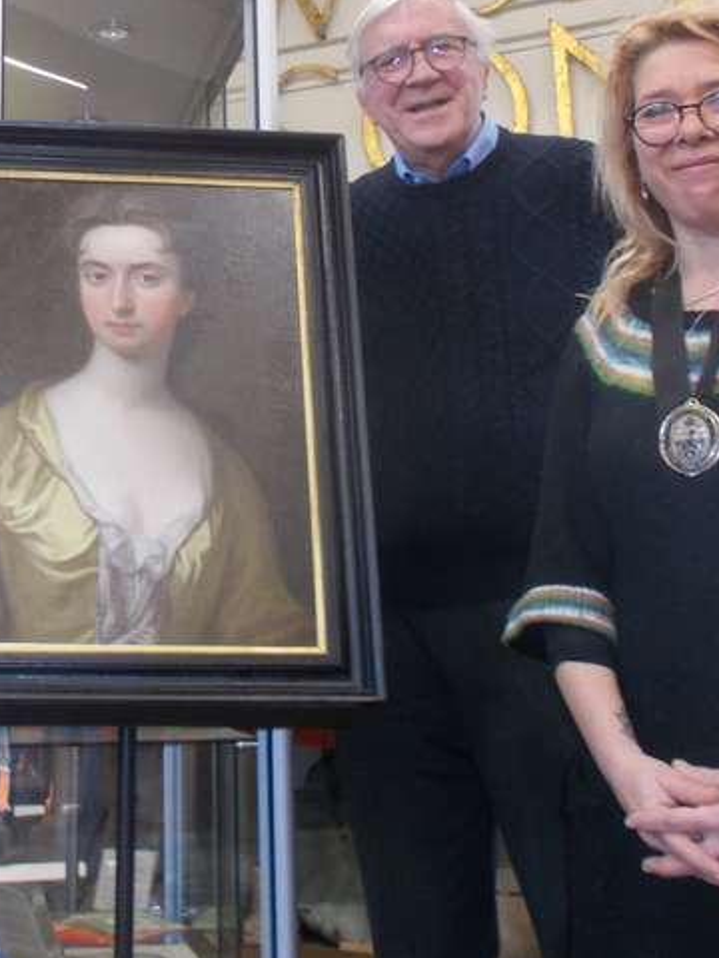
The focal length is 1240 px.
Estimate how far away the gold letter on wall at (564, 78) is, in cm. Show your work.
Edges: (563, 25), (573, 136)
Actual size ≈ 36.2 cm
Size in the image = √((573 - 563)² + (136 - 25)²) = 111 px
Depth = focal length × actual size / size in the image = 1240 × 36.2 / 111 = 404.4 cm
